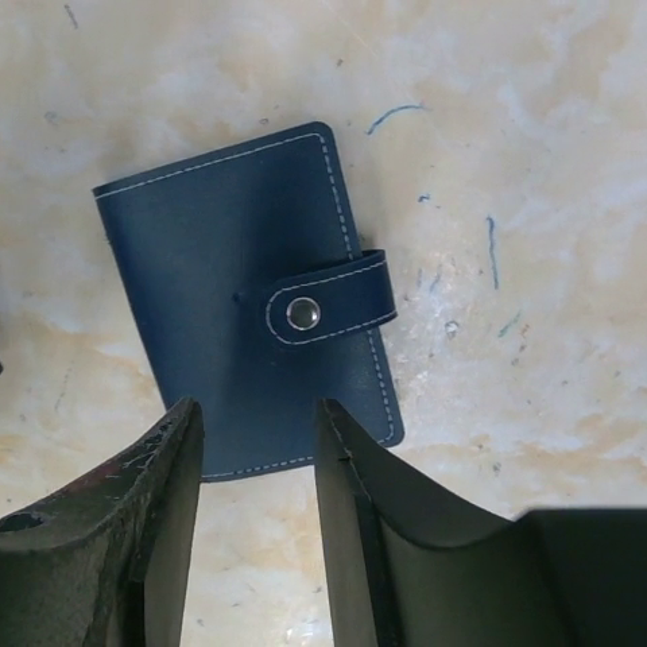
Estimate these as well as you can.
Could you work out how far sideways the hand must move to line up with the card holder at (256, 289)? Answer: 0.2 centimetres left
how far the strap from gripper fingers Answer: 4.2 centimetres
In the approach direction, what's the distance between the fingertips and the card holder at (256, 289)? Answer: 4.6 centimetres
